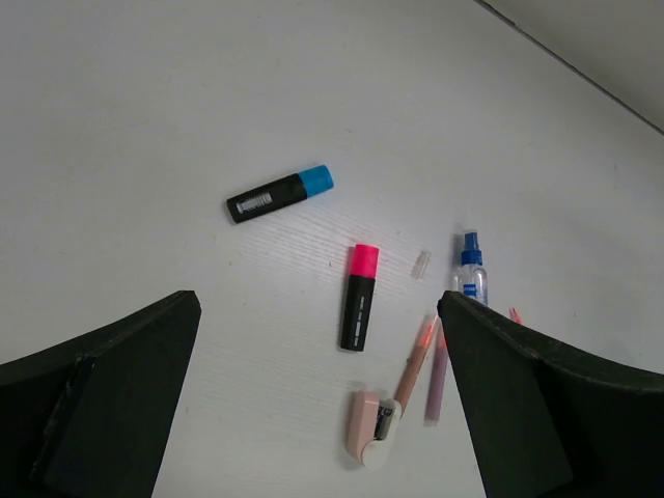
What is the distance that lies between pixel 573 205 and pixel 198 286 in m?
0.514

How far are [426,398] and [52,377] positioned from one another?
40.5cm

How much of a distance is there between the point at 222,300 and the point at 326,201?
0.467 feet

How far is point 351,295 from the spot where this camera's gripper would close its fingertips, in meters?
0.251

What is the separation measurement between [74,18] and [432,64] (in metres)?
0.380

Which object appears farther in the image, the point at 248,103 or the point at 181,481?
the point at 248,103

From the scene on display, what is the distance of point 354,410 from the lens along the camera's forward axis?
0.387 m

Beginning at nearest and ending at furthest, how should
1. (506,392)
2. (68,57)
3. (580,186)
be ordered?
(506,392) → (68,57) → (580,186)

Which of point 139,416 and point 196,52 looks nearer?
point 139,416

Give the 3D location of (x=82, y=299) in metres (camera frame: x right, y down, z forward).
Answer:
(-0.200, 0.035, 0.318)

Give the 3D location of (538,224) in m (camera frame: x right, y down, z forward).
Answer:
(0.271, -0.040, 0.536)

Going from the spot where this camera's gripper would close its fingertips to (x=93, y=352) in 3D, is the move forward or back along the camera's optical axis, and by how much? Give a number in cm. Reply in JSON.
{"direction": "back", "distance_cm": 6.1}

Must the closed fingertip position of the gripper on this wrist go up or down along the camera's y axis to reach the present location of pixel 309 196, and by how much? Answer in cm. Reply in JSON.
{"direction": "up", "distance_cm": 7.3}

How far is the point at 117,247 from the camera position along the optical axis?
33.4 centimetres

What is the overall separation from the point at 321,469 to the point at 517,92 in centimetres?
53.3

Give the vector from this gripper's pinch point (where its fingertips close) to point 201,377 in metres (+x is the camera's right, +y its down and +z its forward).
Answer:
(-0.108, 0.088, 0.195)

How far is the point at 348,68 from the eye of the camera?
450 millimetres

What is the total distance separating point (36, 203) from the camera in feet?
1.034

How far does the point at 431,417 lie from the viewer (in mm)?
425

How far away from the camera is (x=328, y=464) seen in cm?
37.6

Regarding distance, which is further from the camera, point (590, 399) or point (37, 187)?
point (37, 187)

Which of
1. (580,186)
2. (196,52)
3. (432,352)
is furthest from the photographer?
(580,186)

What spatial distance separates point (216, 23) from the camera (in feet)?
1.300

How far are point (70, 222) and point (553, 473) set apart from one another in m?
0.360

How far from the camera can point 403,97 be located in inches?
18.74

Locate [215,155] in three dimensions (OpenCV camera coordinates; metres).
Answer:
(-0.111, -0.093, 0.377)

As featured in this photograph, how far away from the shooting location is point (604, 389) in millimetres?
61
